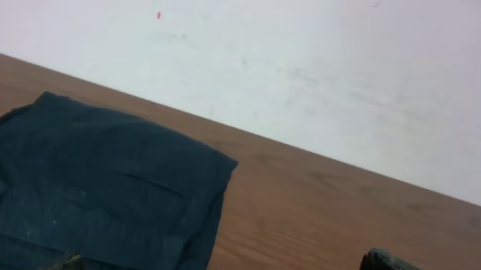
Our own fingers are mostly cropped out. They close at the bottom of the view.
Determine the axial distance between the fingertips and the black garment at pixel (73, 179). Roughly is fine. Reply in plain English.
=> Along the tool axis, the black garment sits beyond the tool tip by 17cm.
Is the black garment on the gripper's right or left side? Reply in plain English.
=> The black garment is positioned to the gripper's left.
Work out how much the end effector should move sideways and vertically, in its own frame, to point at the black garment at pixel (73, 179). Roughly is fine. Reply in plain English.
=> The sideways and vertical offset from the gripper's axis to the black garment at pixel (73, 179) is 14cm to the left and 7cm down.
